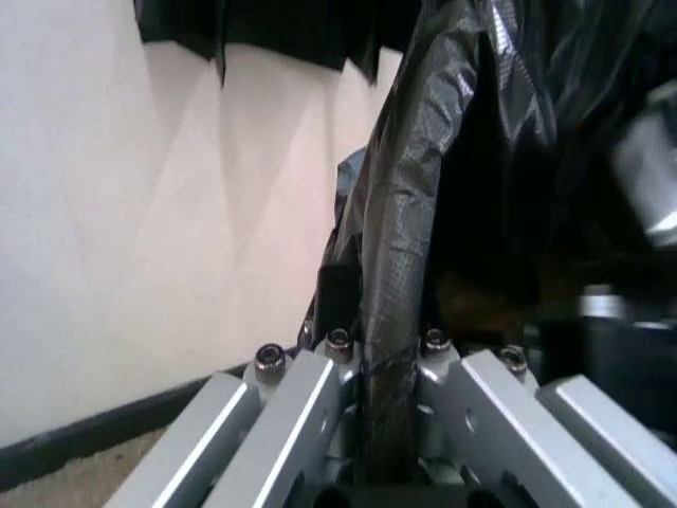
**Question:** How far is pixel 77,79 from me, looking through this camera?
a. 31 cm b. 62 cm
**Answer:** a

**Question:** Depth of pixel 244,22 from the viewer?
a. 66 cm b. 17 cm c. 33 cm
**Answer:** c

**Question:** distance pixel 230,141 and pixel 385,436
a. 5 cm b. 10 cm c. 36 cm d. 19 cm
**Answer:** c

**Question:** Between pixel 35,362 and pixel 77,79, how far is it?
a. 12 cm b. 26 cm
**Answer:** b

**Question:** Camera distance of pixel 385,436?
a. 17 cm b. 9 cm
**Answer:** b

